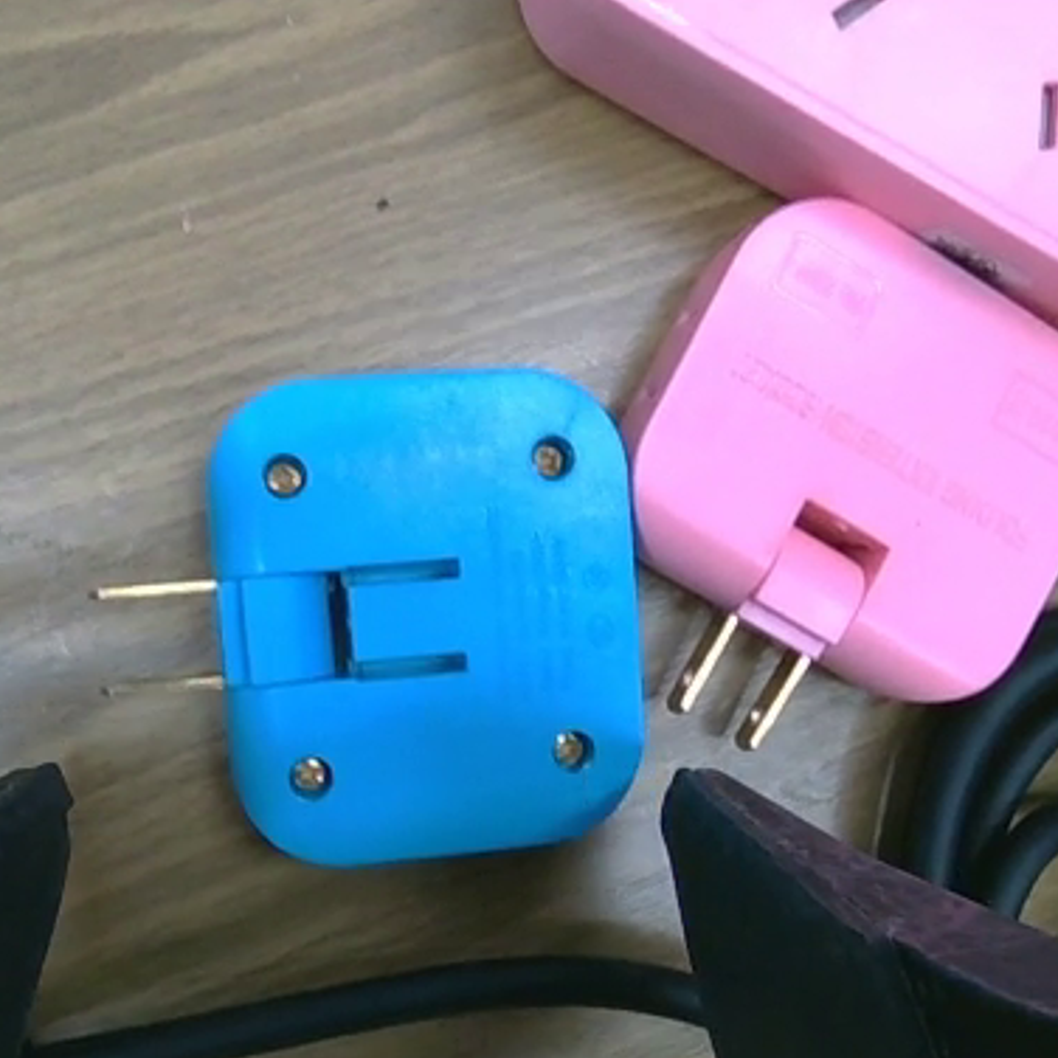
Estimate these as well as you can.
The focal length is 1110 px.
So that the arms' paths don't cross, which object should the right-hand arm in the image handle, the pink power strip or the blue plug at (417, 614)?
the pink power strip

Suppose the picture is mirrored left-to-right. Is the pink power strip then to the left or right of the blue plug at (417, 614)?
left

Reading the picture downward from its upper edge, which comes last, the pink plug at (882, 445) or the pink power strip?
the pink plug

